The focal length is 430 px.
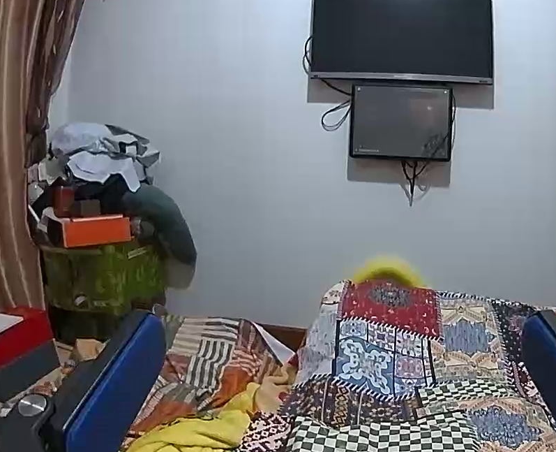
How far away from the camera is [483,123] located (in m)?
1.525

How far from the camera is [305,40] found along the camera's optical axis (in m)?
1.678

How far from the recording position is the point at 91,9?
1972 millimetres

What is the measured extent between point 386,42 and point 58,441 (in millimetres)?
1700

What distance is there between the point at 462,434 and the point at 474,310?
1.718ft

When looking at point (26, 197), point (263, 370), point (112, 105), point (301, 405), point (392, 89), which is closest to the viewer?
point (301, 405)

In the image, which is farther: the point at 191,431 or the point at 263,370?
the point at 263,370

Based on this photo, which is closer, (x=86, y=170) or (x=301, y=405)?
(x=301, y=405)

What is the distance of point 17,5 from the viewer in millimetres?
1519

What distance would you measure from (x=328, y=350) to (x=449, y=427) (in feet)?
1.195

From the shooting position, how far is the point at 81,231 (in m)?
1.523

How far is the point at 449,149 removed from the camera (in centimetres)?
152.0

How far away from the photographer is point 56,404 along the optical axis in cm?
8.4

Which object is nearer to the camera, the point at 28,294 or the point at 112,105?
the point at 28,294

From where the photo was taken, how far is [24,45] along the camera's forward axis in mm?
1621

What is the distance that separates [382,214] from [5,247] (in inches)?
63.08

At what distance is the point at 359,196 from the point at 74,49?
67.59 inches

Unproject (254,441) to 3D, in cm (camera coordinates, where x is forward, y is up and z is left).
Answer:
(56.8, -31.2, 4.3)

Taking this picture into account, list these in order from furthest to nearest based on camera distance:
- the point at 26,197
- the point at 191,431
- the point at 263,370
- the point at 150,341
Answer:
the point at 26,197 → the point at 263,370 → the point at 191,431 → the point at 150,341

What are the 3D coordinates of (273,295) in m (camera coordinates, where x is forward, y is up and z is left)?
(1.902, -0.307, 0.026)

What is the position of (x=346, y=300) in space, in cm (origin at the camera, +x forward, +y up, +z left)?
(102.5, -18.2, -16.3)

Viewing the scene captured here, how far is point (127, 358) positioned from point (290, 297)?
1.798 m

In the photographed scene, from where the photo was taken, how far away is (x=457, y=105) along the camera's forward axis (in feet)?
5.064
